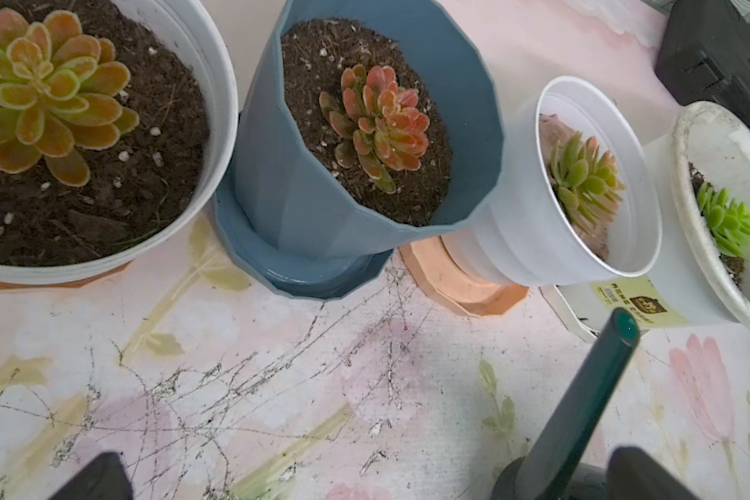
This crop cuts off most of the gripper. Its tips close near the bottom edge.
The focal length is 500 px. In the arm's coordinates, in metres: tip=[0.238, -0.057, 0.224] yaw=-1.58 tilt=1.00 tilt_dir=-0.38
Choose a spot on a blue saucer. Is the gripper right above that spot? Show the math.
Blue saucer: at (306, 278)
Going straight down, the gripper lands at: (173, 454)
Error right in the picture: about 0.065 m
Error up in the picture: about 0.095 m
Picture right, in the arm's axes = (cos(yaw), sin(yaw)) = (cos(-1.58), sin(-1.58)) = (-0.009, -1.000)
Picture up, in the arm's axes = (-sin(yaw), cos(yaw)) = (1.000, -0.009)
Move = error right * picture right + error up * picture up = 0.065 * (-0.009, -1.000) + 0.095 * (1.000, -0.009) = (0.094, -0.066) m
New position = tip + move = (0.238, -0.057) + (0.094, -0.066) = (0.332, -0.123) m
Distance to move = sqrt(0.094^2 + (-0.066)^2) = 0.115 m
Lined up (within 0.02 m)? 0.115 >= 0.02, so no
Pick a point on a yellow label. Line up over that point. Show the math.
Yellow label: at (633, 294)
Going straight down, the gripper lands at: (173, 454)
Error right in the picture: about 0.311 m
Error up in the picture: about 0.102 m
Picture right, in the arm's axes = (cos(yaw), sin(yaw)) = (cos(-1.58), sin(-1.58)) = (-0.009, -1.000)
Picture up, in the arm's axes = (-sin(yaw), cos(yaw)) = (1.000, -0.009)
Move = error right * picture right + error up * picture up = 0.311 * (-0.009, -1.000) + 0.102 * (1.000, -0.009) = (0.099, -0.312) m
New position = tip + move = (0.238, -0.057) + (0.099, -0.312) = (0.337, -0.369) m
Distance to move = sqrt(0.099^2 + (-0.312)^2) = 0.327 m
Already lined up (within 0.02 m)? 0.327 >= 0.02, so no
